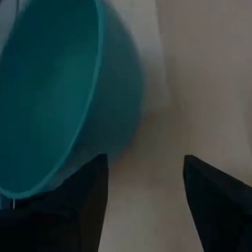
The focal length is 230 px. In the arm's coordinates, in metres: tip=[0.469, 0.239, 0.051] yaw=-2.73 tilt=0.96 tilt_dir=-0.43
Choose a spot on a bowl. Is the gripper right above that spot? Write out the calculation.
Bowl: at (57, 98)
Where the gripper would land: (193, 172)
Error right in the image ≈ -0.113 m
Error up in the image ≈ 0.073 m
Image right, in the arm's axes = (cos(yaw), sin(yaw)) = (cos(-2.73), sin(-2.73)) = (-0.916, -0.400)
Image up, in the arm's axes = (-sin(yaw), cos(yaw)) = (0.400, -0.916)
Move = error right × image right + error up × image up = -0.113 × (-0.916, -0.400) + 0.073 × (0.400, -0.916) = (0.133, -0.022) m
Target = tip + move = (0.469, 0.239) + (0.133, -0.022) = (0.602, 0.217) m
Distance to move = √(0.133² + (-0.022)²) = 0.135 m
Lined up (within 0.02 m)? 0.135 ≥ 0.02, so no
